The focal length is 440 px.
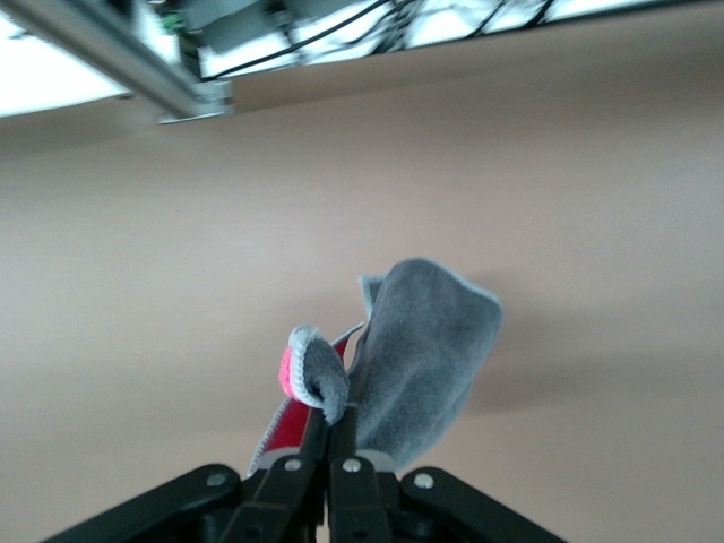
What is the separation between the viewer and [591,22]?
1.510 feet

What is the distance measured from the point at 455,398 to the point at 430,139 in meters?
0.353

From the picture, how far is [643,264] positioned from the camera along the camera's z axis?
45.7 cm

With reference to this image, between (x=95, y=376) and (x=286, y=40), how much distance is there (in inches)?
18.02

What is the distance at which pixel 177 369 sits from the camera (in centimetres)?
51.7

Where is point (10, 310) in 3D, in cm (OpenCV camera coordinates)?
(-44.3, 4.7, 54.2)

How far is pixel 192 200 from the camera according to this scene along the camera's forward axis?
0.513 meters

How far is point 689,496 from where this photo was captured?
1.483 ft

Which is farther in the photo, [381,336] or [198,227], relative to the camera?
[198,227]

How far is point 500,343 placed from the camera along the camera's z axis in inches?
18.67

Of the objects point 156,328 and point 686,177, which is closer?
point 686,177

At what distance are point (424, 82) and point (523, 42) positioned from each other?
11.2cm

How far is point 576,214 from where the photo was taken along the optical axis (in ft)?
1.524

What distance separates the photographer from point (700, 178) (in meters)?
0.450

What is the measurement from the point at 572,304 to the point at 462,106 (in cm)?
24.5

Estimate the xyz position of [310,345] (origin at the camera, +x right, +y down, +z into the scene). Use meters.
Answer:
(-0.018, 0.024, 0.148)

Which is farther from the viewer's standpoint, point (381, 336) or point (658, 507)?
point (658, 507)

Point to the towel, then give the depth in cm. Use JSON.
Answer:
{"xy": [413, 363], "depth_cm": 19.2}
